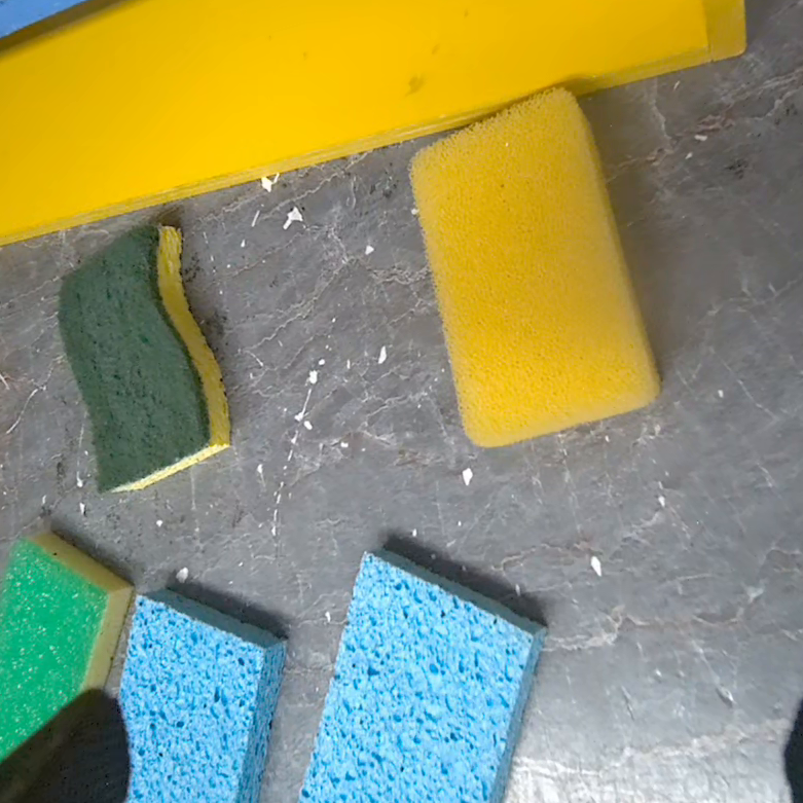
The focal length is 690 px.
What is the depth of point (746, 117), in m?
0.251
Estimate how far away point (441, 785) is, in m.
0.255
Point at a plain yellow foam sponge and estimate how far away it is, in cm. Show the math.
Position in the image: (535, 291)
Opposite edges: (484, 121), (568, 427)
Apparent size = √((568 - 484)² + (427 - 121)²) = 317 px
Actual size ≈ 11.2 cm
Distance from the camera = focal length · actual size / apparent size = 690 · 11.2 / 317 = 24.4 cm
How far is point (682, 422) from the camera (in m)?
0.249
